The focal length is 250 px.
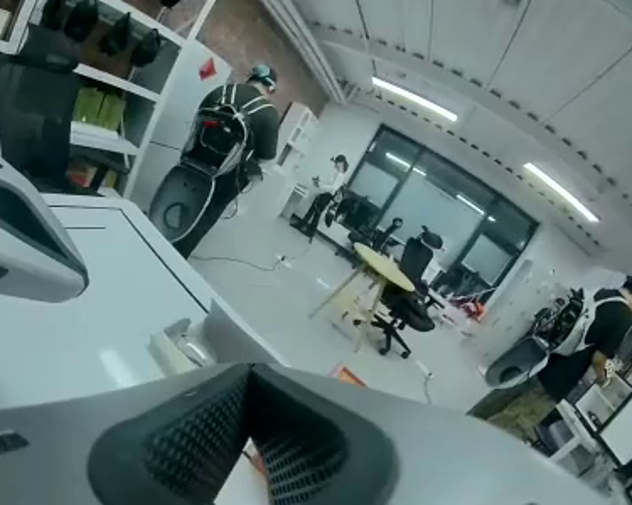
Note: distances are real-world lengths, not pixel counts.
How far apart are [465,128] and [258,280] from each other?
3.941m

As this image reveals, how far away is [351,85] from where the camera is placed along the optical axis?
14.317 feet

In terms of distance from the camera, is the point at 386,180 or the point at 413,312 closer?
the point at 413,312

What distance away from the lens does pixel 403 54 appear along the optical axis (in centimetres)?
261.3

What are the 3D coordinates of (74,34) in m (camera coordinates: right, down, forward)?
(-1.149, -1.133, 0.653)

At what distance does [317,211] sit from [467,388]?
3.373 m

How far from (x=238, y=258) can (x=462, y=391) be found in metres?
2.955

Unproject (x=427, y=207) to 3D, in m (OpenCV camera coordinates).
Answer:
(2.059, -0.794, 4.634)

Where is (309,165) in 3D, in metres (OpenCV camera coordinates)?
(-0.097, -1.711, 4.895)

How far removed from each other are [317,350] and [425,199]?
3782 millimetres

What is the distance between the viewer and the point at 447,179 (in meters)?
4.450

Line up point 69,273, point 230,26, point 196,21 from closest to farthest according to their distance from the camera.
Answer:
point 69,273
point 196,21
point 230,26

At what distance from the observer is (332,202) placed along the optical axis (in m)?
4.363

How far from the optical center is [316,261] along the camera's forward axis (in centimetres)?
366.5

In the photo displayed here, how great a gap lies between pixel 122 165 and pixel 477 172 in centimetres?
513.4

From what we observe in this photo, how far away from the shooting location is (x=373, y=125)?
4.541 meters

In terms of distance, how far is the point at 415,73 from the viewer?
263.0 centimetres

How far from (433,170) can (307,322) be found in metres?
3.834

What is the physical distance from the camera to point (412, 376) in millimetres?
2356

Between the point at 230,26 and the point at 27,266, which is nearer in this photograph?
the point at 27,266

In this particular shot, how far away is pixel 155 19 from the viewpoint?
133.2cm

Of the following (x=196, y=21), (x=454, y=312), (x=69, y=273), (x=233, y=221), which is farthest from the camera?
(x=454, y=312)

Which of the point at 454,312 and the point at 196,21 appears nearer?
the point at 196,21
